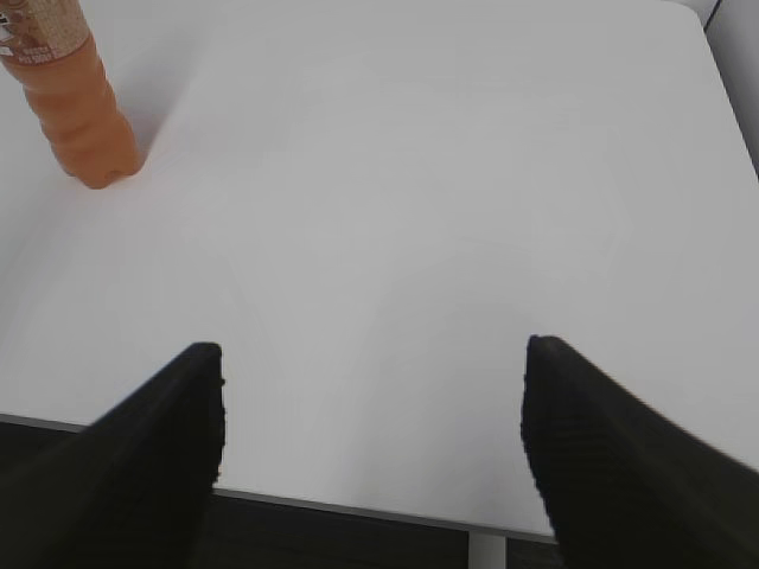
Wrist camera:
the label forward offset from the fingertips along the gripper's pointing direction:
28.5 centimetres.
TCP lateral offset to the label:
Left: 19.6 centimetres.
